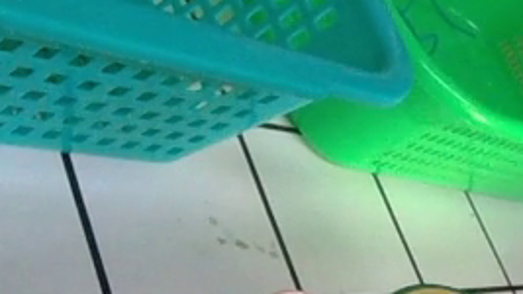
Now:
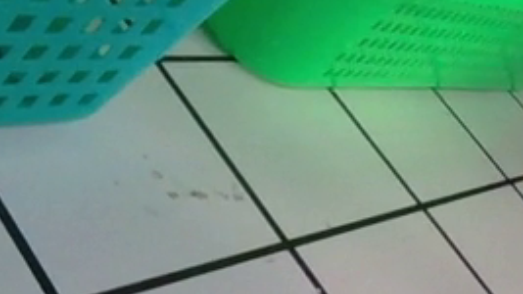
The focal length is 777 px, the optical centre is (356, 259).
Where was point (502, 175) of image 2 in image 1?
[507, 281]
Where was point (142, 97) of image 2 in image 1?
[217, 153]
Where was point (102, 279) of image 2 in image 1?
out of view
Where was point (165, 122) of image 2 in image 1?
[230, 177]
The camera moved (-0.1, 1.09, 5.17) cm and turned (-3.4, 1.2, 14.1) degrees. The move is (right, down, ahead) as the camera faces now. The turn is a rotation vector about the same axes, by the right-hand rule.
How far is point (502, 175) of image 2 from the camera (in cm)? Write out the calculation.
Same point in image 1: (507, 281)
Lens distortion: small
Corrected for the turn = (507, 281) rotated by (3.4, -1.2, -14.1) degrees = (486, 200)
Shift in y = 200 - 175 = 25 px
Pixels from centre = 200 - 259 = -59 px
Depth = (focal length · move down - pixels from centre · move ahead) / shift = (777 · 1.09 - (-59) · 5.17) / 25 = (846.93 - (-305.03)) / 25 = 1151.96 / 25 = 46.1 cm
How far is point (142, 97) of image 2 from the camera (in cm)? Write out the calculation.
Same point in image 1: (217, 153)
Lens distortion: small
Corrected for the turn = (217, 153) rotated by (3.4, -1.2, -14.1) degrees = (171, 145)
Shift in y = 145 - 97 = 48 px
Pixels from centre = 145 - 259 = -114 px
Depth = (focal length · move down - pixels from centre · move ahead) / shift = (777 · 1.09 - (-114) · 5.17) / 48 = (846.93 - (-589.38)) / 48 = 1436.31 / 48 = 29.9 cm
